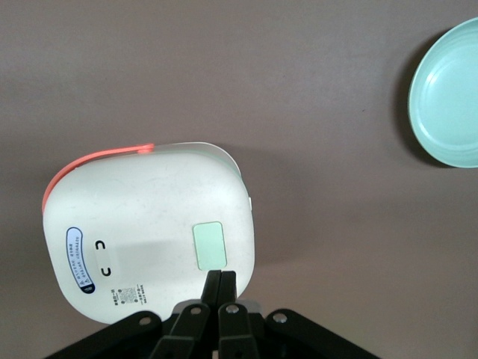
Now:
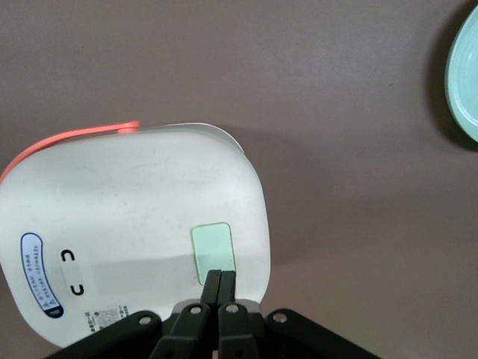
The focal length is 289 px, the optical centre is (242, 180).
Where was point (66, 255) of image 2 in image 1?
[99, 244]
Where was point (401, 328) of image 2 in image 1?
[379, 324]
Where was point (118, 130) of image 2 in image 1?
[138, 151]
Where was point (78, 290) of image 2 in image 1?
[106, 272]
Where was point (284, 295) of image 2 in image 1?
[274, 292]
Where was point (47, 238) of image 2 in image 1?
[86, 231]
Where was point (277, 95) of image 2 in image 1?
[267, 118]
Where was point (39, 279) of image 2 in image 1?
[78, 262]
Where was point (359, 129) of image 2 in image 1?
[337, 147]
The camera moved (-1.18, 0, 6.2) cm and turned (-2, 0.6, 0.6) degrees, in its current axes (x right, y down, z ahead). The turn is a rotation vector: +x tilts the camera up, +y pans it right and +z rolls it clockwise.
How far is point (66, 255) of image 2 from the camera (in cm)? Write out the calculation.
In image 1: (99, 244)
Lens distortion: small
Without the rotation = (99, 244) rotated by (2, -0.6, -0.6) degrees = (97, 235)
Shift in x = 97 - 66 = 31 px
Pixels from centre = 97 - 242 = -145 px
Depth = (focal length * move right - pixels from centre * move ahead) / shift = (289 * (-1.18) - (-145) * 6.2) / 31 = (-341.02 - (-899)) / 31 = 557.98 / 31 = 18.0 cm
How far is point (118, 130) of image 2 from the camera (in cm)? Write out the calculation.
In image 1: (138, 151)
Lens distortion: small
Without the rotation = (138, 151) rotated by (2, -0.6, -0.6) degrees = (134, 142)
Shift in x = 134 - 118 = 16 px
Pixels from centre = 134 - 242 = -108 px
Depth = (focal length * move right - pixels from centre * move ahead) / shift = (289 * (-1.18) - (-108) * 6.2) / 16 = (-341.02 - (-669.6)) / 16 = 328.58 / 16 = 20.5 cm
